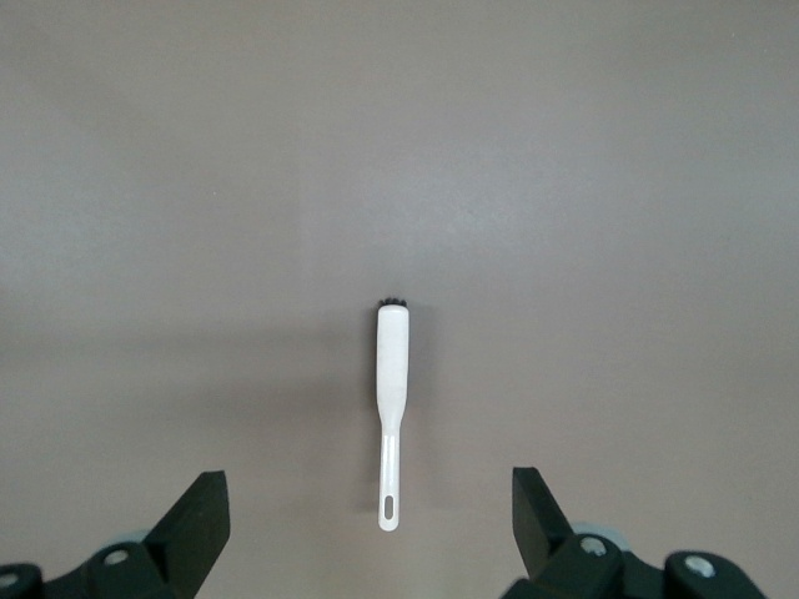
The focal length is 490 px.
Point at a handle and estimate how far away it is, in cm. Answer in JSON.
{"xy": [390, 448], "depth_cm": 61.0}
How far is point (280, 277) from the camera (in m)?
0.64
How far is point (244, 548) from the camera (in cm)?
67.2
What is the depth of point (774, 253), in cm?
65.4
